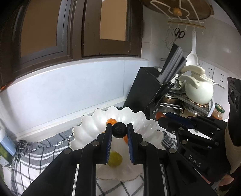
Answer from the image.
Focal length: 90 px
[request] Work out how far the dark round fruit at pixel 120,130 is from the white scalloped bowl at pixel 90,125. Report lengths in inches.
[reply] 9.4 inches
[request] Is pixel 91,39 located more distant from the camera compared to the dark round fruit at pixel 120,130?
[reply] Yes
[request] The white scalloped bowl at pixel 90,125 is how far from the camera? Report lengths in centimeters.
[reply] 32.3 centimeters
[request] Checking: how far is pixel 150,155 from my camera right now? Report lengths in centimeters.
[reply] 6.3 centimeters
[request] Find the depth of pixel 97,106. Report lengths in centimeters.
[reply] 40.8 centimeters
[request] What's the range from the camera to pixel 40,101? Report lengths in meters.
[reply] 0.238 meters
